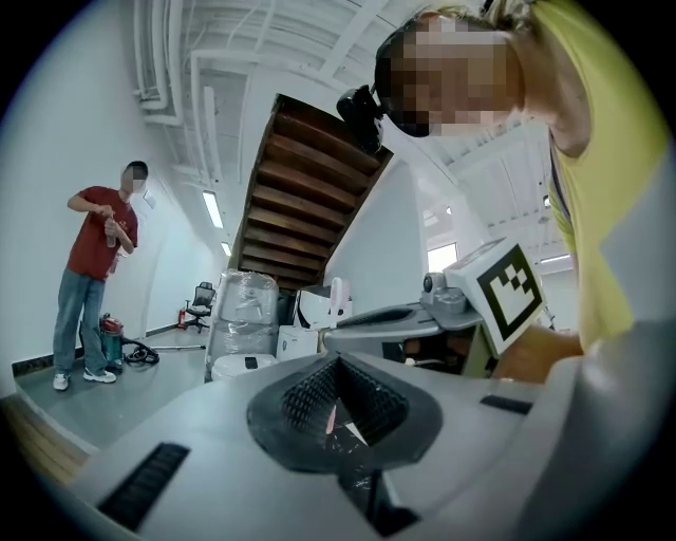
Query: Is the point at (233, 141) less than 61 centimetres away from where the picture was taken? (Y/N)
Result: N.
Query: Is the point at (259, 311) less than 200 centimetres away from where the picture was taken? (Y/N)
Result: Y.
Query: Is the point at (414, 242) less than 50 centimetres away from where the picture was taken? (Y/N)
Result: N.
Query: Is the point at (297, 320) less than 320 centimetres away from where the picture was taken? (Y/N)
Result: Y.
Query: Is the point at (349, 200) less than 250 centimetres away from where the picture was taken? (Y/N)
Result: Y.
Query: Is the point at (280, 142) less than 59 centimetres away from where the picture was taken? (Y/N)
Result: N.
